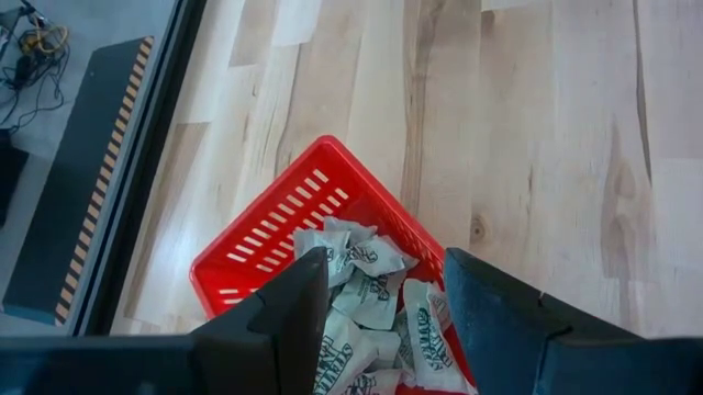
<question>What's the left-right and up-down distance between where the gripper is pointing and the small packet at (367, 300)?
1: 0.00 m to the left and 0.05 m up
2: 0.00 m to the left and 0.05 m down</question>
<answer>2</answer>
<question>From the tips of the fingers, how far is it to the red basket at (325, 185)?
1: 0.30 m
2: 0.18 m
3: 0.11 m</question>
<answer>3</answer>
